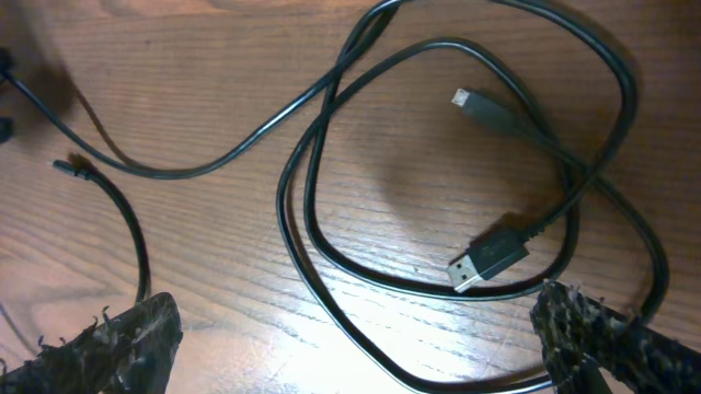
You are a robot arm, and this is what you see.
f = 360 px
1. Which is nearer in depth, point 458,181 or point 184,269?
Point 458,181.
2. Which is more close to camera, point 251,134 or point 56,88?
Point 251,134.
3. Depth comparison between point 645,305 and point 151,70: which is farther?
Point 151,70.
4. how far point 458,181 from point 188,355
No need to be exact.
19 cm.
